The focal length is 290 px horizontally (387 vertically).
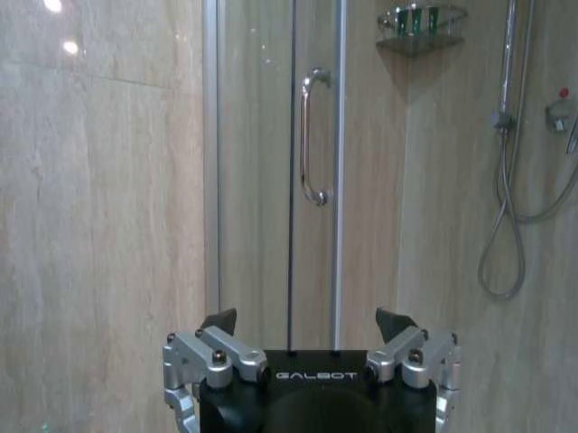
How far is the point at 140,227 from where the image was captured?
2.327 ft

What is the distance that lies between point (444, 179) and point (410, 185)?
150mm

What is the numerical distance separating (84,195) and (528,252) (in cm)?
121.5

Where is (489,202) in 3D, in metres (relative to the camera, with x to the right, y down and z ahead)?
(0.662, -0.046, 0.981)

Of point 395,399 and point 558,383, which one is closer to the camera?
point 395,399

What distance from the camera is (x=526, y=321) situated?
0.894 m

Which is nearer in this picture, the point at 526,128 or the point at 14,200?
the point at 14,200

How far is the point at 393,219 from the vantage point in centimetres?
125.6

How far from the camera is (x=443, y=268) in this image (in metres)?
1.121

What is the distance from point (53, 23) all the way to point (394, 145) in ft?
3.623

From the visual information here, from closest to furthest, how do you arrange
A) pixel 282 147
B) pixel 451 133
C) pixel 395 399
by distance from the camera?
1. pixel 395 399
2. pixel 282 147
3. pixel 451 133

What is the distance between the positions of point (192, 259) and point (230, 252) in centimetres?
10.3

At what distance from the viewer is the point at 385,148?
1185 millimetres

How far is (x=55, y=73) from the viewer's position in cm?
59.6

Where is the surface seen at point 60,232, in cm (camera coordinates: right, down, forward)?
(-50.5, 1.9, 62.5)

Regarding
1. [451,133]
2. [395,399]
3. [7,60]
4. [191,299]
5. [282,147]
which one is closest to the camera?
[395,399]

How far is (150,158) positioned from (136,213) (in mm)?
105

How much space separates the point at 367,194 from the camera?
115.6 centimetres

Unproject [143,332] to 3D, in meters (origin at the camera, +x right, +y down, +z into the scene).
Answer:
(-0.383, 0.214, 0.738)

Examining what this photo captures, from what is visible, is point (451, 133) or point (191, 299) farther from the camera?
point (451, 133)

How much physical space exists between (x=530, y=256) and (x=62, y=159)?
1.257 meters

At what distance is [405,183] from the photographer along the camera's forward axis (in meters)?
1.259

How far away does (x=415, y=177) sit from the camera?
47.87 inches
